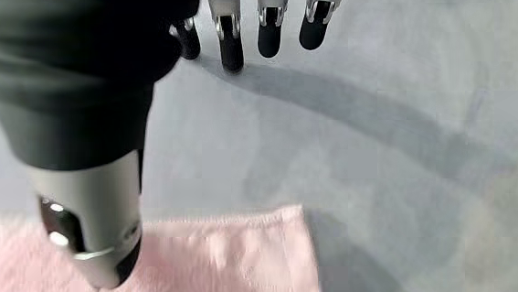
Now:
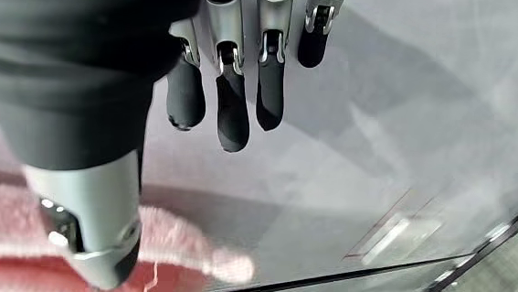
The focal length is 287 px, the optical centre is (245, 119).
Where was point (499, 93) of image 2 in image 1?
[429, 287]
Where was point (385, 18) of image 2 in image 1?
[317, 278]
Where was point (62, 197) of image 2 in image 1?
on the gripper
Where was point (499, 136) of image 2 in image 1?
out of view
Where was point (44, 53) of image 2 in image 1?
on the gripper
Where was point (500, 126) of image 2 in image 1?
out of view
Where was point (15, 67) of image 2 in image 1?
on the gripper
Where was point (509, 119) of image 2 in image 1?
out of view
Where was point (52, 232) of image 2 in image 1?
on the gripper
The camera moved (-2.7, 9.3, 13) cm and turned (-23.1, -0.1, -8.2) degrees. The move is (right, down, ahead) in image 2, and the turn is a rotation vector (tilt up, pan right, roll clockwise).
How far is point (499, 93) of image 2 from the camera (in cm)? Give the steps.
Same point in image 1: (429, 287)
Lens distortion: small
Corrected for the turn = (429, 287) rotated by (23.1, 0.1, 8.2) degrees = (389, 176)
Disparity in x = 389 - 499 = -110 px
Pixels from centre = 389 - 245 = 144 px
Depth = (focal length * move right - pixels from centre * move ahead) / disparity = (287 * (-2.7) - 144 * 13) / (-110) = (-774.9 - 1872) / (-110) = -2646.9 / (-110) = 24.1 cm
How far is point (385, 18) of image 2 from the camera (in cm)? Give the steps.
Same point in image 1: (317, 278)
Lens distortion: small
Corrected for the turn = (317, 278) rotated by (23.1, 0.1, 8.2) degrees = (296, 156)
Disparity in y = 156 - 18 = 138 px
Pixels from centre = 156 - 119 = 37 px
Depth = (focal length * move down - pixels from centre * move ahead) / disparity = (287 * 9.3 - 37 * 13) / 138 = (2669.1 - 481) / 138 = 2188.1 / 138 = 15.9 cm
